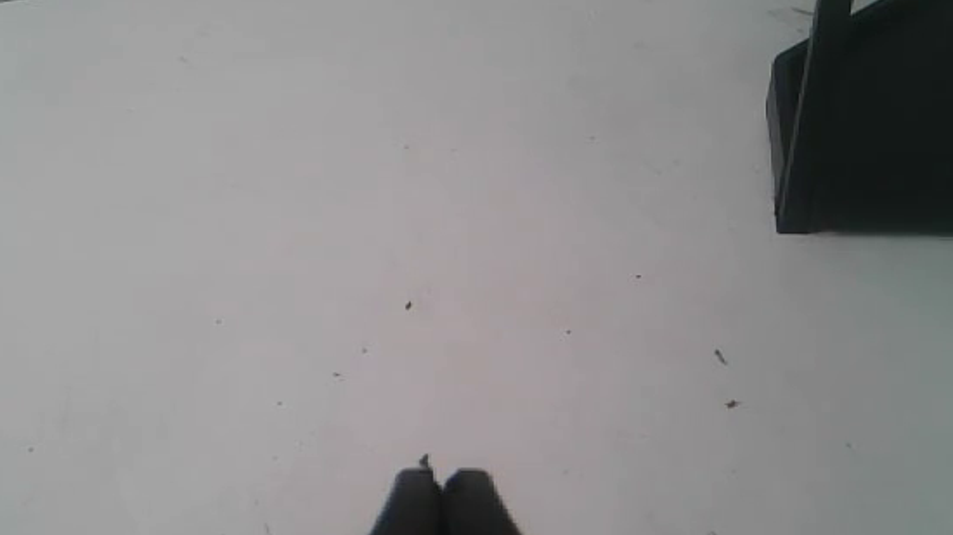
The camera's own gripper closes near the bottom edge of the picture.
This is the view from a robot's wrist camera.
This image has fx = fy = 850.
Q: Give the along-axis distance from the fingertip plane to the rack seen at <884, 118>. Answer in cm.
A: Approximately 29.6 centimeters
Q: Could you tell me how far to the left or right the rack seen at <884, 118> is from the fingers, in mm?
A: Right: 205 millimeters
